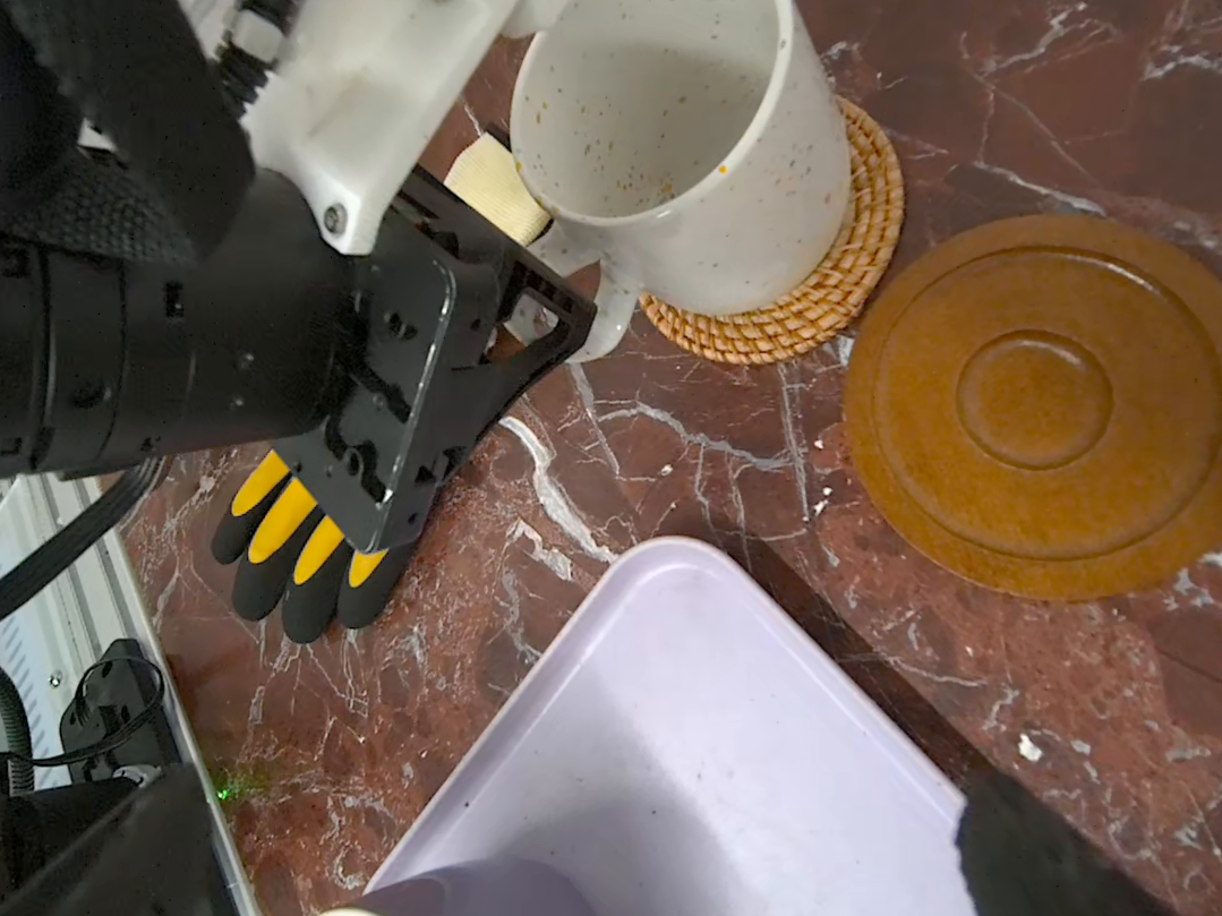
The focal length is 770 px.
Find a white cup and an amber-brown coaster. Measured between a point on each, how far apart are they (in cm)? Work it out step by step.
White cup: pixel (740, 215), depth ~ 21.5 cm
Amber-brown coaster: pixel (1057, 395), depth ~ 23.0 cm
Gap across the image ~ 11.0 cm
Depth gap = 23.0 - 21.5 = 1.5 cm
Total distance = sqrt(gap across the image**2 + depth gap**2) = sqrt(11.0**2 + 1.5**2) = 11.1 cm
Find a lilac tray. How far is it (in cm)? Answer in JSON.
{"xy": [686, 763], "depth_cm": 26.4}
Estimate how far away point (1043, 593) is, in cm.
21.6
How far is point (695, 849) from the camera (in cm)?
25.6
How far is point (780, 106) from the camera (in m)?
0.20
